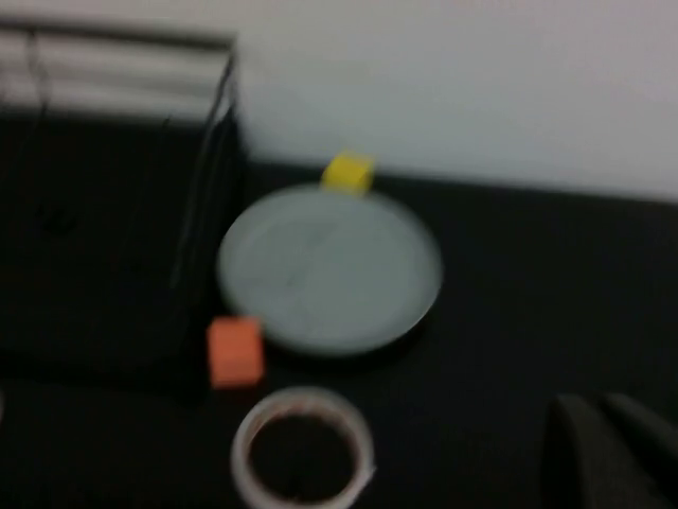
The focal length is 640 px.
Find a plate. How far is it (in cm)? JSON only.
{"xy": [329, 270], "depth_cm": 60.9}
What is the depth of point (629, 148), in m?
0.728
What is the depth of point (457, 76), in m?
0.666
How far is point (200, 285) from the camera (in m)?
0.553
